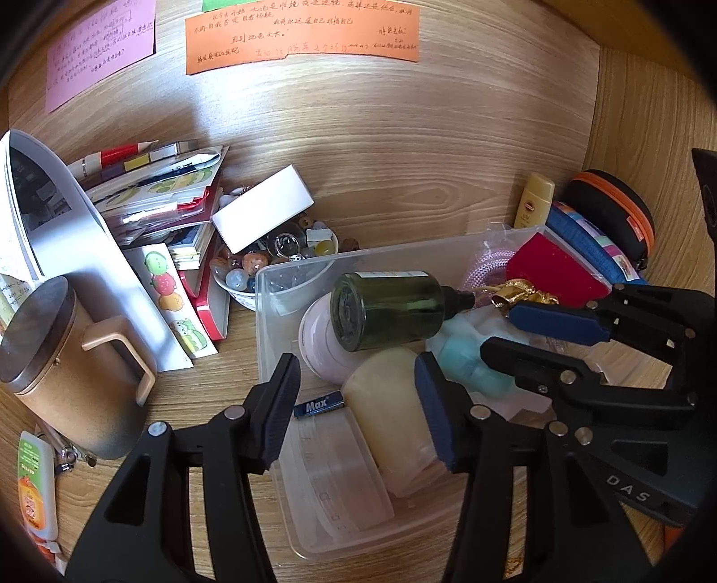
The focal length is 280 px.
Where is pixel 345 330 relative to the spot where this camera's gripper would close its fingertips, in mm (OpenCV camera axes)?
(-7, -14, 11)

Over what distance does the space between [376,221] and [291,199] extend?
13.0cm

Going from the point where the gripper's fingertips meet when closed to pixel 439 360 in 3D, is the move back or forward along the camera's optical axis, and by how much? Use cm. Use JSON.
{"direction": "forward", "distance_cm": 2.3}

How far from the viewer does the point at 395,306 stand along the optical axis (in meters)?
0.136

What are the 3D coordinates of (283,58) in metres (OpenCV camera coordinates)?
(-0.063, -0.194, 0.163)

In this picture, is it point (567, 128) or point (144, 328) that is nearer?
point (144, 328)

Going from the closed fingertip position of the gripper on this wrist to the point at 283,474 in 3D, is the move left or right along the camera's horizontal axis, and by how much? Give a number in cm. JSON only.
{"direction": "left", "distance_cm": 2.7}

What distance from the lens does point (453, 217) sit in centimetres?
31.7

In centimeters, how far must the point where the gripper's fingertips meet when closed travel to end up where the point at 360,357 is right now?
1.6

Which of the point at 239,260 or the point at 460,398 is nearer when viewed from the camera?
the point at 460,398

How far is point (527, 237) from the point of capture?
21.2 cm

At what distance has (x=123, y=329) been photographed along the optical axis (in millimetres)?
112

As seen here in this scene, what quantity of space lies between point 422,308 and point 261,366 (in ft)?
0.283

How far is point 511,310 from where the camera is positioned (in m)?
0.136

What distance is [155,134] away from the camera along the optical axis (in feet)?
0.546

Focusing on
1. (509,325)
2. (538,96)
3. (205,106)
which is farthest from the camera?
(538,96)

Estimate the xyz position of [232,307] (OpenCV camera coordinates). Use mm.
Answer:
(-120, 17, 243)

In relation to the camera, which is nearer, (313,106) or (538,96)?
(313,106)

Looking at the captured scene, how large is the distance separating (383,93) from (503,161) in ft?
0.578

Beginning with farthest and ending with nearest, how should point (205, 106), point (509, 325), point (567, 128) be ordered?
point (567, 128), point (205, 106), point (509, 325)

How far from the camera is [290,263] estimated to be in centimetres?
17.3

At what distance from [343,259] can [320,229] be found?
0.060 metres

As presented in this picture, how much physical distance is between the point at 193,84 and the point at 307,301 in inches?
8.45

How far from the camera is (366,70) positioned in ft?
0.616

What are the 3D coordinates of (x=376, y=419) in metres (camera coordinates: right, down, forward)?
(0.008, 0.058, 0.114)

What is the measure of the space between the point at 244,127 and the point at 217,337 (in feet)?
0.590

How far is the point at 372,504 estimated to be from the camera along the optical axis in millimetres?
86
